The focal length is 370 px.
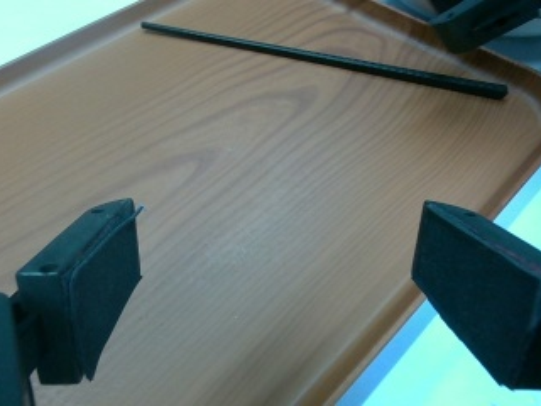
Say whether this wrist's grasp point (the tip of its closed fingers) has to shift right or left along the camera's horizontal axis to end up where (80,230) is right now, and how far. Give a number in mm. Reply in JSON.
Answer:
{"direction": "left", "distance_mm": 42}

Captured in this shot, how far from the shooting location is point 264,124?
0.210 m

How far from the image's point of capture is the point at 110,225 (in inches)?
3.25

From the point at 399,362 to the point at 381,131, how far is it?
120 millimetres

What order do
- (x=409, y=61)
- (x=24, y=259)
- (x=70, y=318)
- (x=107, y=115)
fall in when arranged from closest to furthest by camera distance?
(x=70, y=318)
(x=24, y=259)
(x=107, y=115)
(x=409, y=61)

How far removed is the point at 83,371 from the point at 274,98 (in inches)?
7.26

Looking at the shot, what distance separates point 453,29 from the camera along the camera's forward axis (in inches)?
7.61

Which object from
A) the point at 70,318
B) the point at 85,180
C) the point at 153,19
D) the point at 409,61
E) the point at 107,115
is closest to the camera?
the point at 70,318

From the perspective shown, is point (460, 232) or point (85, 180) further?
point (85, 180)

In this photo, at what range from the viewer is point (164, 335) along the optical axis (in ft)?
0.477

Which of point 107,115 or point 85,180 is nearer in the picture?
point 85,180

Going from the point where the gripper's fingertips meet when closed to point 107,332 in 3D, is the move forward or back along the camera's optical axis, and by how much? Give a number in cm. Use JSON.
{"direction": "back", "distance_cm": 3.5}

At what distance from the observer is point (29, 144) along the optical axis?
0.649 feet

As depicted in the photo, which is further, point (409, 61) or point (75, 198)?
point (409, 61)

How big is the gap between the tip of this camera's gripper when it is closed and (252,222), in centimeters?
6.2

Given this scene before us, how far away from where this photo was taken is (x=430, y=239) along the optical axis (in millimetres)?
95

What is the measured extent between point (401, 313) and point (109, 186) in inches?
5.88

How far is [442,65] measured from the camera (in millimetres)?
239

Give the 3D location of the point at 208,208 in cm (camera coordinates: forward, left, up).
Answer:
(17.8, 3.1, -0.3)

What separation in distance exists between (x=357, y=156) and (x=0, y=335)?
17.5 cm

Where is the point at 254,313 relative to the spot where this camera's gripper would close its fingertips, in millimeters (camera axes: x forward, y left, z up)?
(38, 7, -38)

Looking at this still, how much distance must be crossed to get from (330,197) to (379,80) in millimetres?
95

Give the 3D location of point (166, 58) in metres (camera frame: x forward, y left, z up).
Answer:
(0.242, 0.070, 0.097)

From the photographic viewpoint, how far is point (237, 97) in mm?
222

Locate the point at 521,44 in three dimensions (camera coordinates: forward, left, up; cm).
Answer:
(25.4, -16.4, 10.4)

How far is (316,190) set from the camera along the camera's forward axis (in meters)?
0.186

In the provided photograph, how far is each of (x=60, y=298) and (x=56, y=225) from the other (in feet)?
0.415
